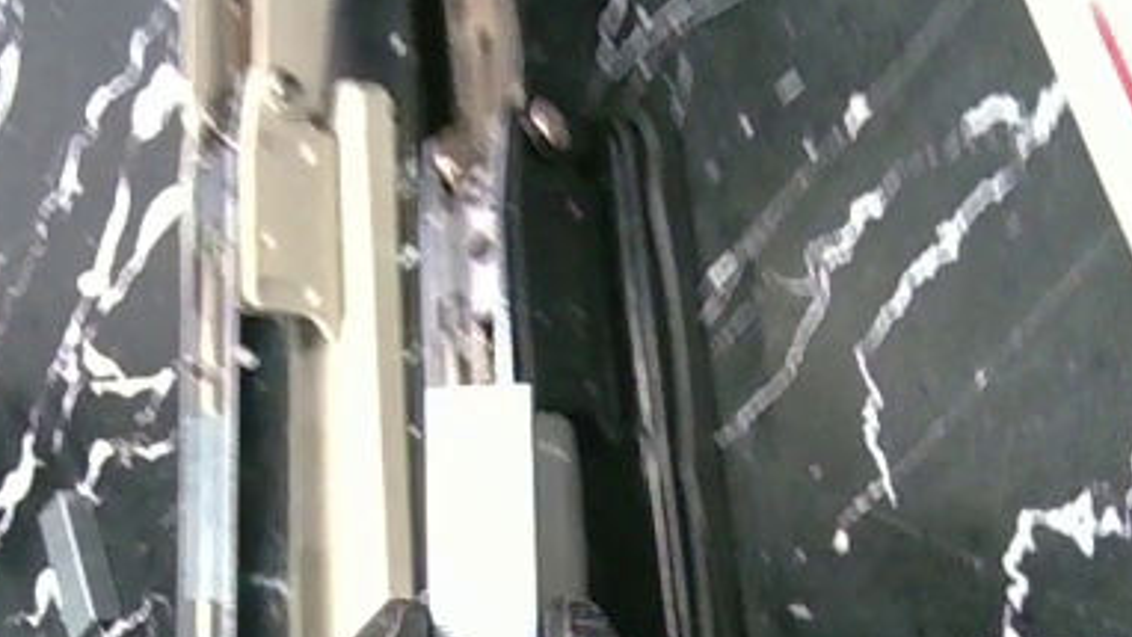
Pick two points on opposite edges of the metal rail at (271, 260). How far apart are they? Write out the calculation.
Physical size ≈ 3.9 cm
Edge pixels: (181, 259), (395, 263)
Apparent size = sqrt((395 - 181)^2 + (263 - 259)^2) = 214 px
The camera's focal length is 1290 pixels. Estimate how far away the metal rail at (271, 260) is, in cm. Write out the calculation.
Distance = focal length * physical size / apparent size = 1290 * 3.9 / 214 = 23.5 cm
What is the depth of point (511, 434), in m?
0.147
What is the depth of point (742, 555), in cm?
18.6
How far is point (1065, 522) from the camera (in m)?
0.155
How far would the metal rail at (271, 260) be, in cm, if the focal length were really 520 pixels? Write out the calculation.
Distance = focal length * physical size / apparent size = 520 * 3.9 / 214 = 9.5 cm
